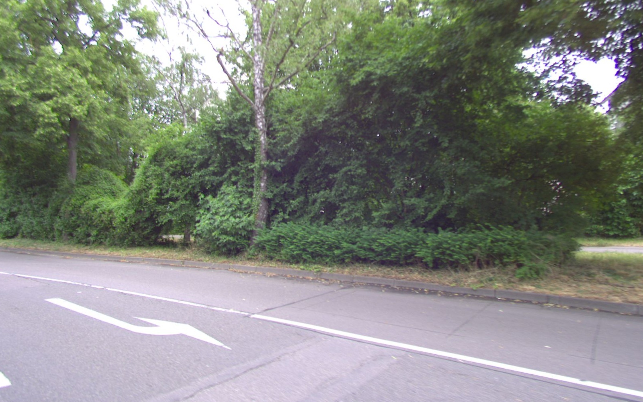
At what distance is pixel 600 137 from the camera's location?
969 cm

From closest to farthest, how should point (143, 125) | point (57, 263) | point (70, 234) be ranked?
point (57, 263), point (70, 234), point (143, 125)

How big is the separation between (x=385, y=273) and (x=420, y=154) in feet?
9.36

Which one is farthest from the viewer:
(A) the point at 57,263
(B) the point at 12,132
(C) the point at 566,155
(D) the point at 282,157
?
(B) the point at 12,132

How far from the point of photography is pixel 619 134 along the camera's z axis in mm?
9872

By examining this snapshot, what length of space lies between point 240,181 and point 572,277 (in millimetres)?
8816

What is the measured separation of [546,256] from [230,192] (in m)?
8.16

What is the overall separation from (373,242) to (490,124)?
359cm

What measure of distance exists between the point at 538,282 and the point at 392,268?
2.94 meters

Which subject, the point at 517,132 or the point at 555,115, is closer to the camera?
the point at 517,132

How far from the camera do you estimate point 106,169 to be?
19961mm

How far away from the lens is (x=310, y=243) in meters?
10.1

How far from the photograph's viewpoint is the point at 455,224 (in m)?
10.1

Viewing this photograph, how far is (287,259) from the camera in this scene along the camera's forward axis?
10713 mm

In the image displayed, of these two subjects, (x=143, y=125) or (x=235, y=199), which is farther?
(x=143, y=125)

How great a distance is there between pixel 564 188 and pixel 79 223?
17.7 m

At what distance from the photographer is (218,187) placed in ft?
48.5

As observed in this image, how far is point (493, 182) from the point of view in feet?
27.5

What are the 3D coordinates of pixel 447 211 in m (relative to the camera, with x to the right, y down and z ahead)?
(3.03, 0.25, 9.78)

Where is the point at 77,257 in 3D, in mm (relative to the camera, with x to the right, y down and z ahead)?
(-9530, 2136, 15247)

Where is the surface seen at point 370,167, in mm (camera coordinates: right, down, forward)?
(1241, -818, 10304)

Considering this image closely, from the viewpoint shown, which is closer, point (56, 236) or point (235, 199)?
point (235, 199)

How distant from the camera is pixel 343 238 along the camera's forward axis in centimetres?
987
